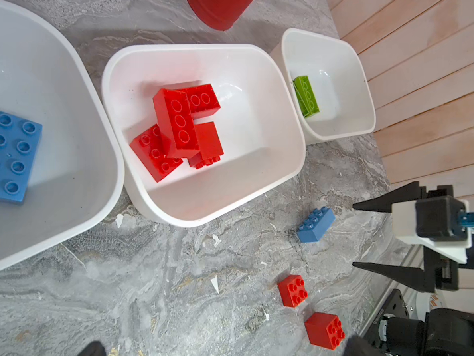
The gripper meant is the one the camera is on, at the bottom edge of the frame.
The Euclidean distance from the gripper fingertips to the red lego at pixel x=146, y=144 is 21.8 centimetres.
Relative to the jaws, the side-to-side position of the blue brick at pixel x=5, y=166 is 16.9 centimetres to the left.
Measured sideways from the fingers, the position of the small square red plastic brick at pixel x=324, y=324 is 13.8 centimetres to the right.
Looking through the camera, the blue brick at pixel x=5, y=166 is about 20.6 centimetres away.
In the wrist camera frame, the gripper points at the blue brick at pixel x=5, y=166 by going up.
